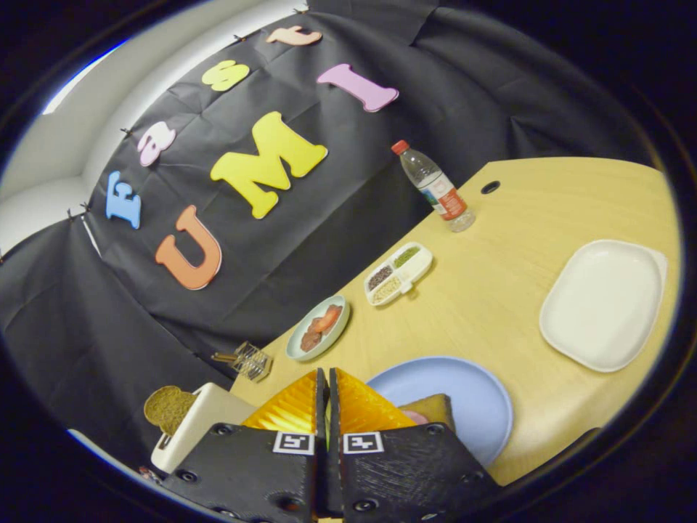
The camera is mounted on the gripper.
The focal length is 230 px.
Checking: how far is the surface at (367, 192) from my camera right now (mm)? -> 748 millimeters
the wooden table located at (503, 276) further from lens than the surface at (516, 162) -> nope
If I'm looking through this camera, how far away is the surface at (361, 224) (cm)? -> 77.3 centimeters
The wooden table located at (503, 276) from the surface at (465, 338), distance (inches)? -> 4.6 inches
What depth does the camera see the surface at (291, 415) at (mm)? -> 82 millimeters
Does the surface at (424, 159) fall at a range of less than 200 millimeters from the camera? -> nope
